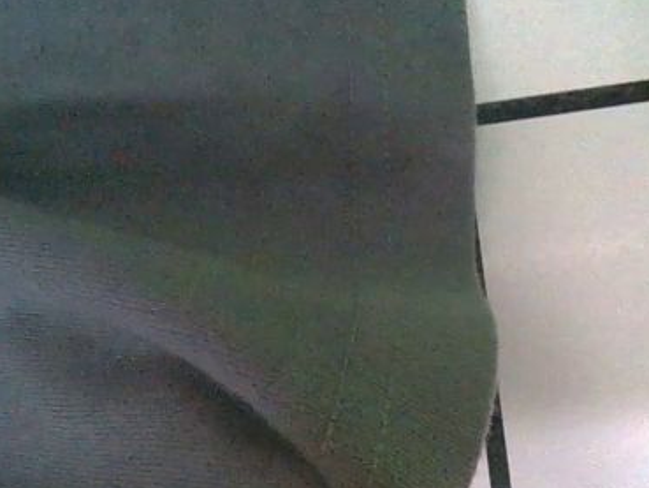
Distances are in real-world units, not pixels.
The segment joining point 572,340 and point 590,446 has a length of 0.021 m.
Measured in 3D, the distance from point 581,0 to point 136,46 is 0.081 m.
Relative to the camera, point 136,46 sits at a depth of 0.129 m.
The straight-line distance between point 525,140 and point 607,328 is 0.039 m.
